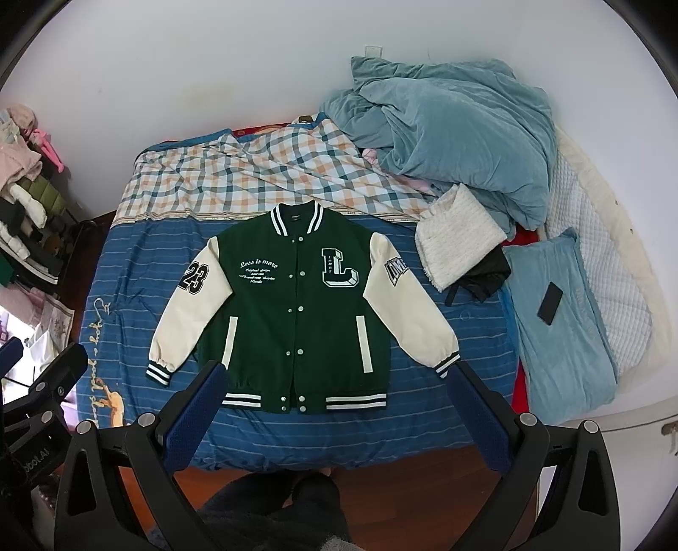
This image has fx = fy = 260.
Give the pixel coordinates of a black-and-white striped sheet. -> I don't see a black-and-white striped sheet.
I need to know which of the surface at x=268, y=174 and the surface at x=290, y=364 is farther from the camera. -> the surface at x=268, y=174
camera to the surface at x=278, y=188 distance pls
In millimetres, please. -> 921 mm
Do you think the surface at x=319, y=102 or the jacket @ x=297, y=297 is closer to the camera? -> the jacket @ x=297, y=297
